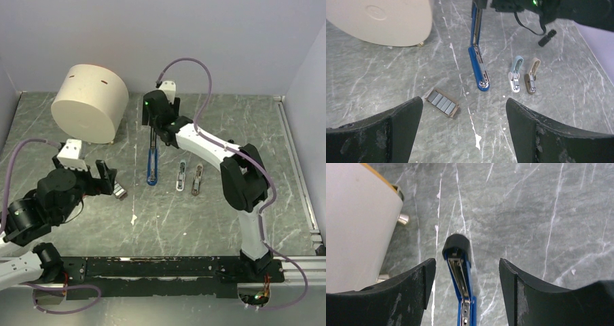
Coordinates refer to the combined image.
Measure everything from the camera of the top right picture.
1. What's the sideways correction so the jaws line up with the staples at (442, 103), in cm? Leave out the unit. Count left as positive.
6.6
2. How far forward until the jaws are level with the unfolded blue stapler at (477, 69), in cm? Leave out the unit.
23.0
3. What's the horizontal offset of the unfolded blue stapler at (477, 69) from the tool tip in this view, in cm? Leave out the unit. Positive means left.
-2.7
